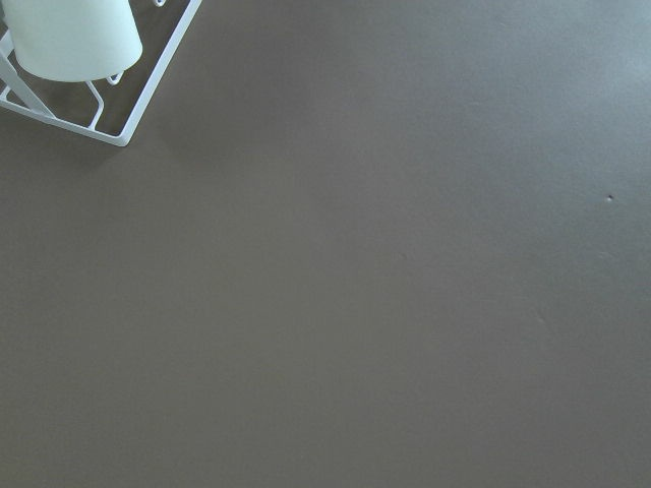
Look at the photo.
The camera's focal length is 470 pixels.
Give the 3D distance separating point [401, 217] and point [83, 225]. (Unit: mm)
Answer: Looks like 242 mm.
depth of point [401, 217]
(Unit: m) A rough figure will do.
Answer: The camera is 0.37 m from point [401, 217].
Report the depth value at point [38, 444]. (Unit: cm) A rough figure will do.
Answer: Close to 31 cm.
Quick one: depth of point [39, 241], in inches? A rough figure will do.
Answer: Estimated at 14 in.
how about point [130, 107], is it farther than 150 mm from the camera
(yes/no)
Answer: Yes
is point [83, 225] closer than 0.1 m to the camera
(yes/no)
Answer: No
